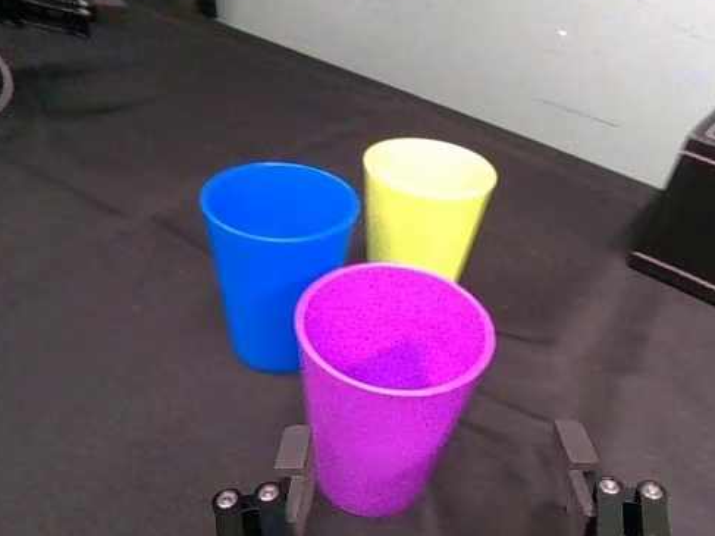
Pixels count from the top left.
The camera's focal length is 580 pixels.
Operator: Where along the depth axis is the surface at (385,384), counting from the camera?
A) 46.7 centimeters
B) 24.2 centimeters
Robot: B
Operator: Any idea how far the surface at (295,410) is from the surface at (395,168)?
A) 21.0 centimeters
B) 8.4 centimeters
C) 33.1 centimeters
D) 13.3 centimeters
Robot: D
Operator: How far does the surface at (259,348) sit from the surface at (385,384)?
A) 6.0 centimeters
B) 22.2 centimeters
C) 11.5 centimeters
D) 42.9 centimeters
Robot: A
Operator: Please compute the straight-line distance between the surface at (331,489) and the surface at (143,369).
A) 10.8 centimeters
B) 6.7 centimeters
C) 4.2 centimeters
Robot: A
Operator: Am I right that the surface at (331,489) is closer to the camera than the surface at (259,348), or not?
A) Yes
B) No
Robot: A
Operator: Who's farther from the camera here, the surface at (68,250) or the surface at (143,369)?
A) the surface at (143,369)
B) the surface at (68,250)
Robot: B
